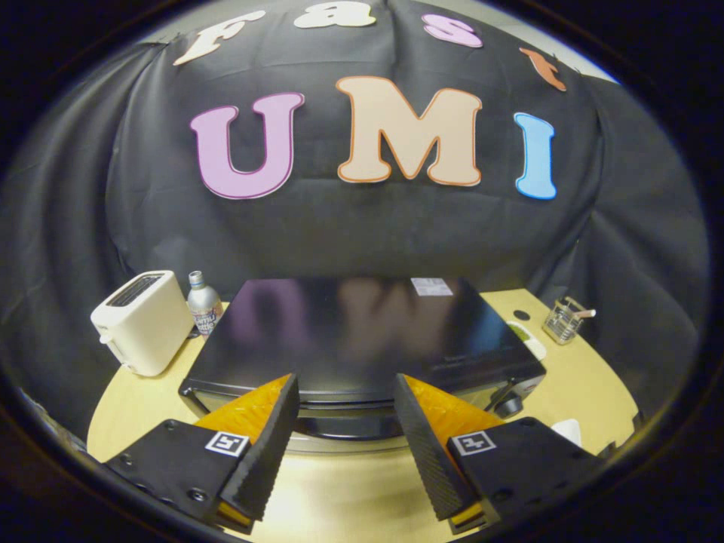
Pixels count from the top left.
small silver bottle pixel: <204, 303>
est. distance pixel <406, 148> to the toaster oven at <360, 339>: 49.0 centimetres
pixel <476, 433> range from camera: 6.3 centimetres
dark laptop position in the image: dark laptop not found
